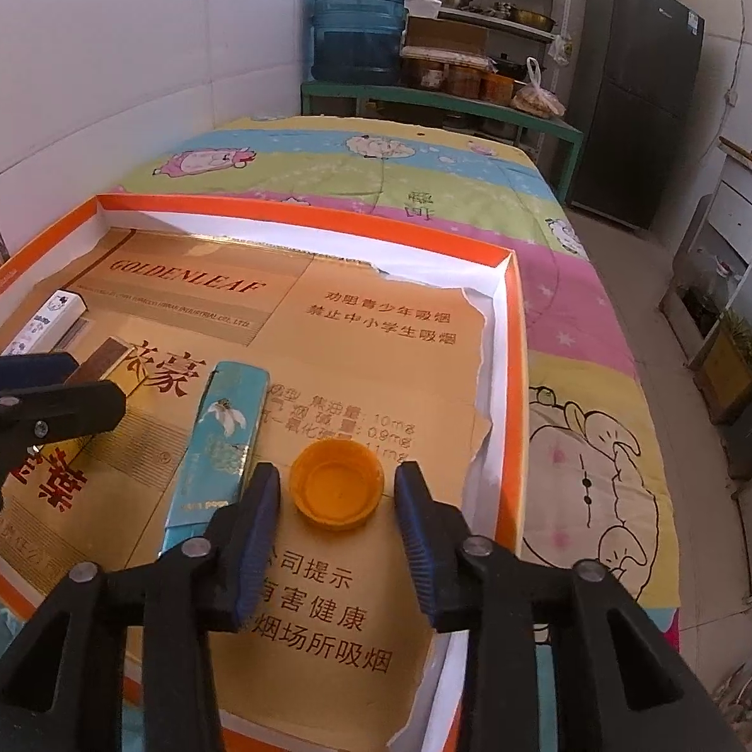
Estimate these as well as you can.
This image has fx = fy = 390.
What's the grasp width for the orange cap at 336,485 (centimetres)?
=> 3.0 cm
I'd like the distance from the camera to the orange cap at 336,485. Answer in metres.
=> 0.123 m
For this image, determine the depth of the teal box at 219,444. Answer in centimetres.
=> 12.5 cm
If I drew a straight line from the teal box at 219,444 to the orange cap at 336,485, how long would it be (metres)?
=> 0.042 m
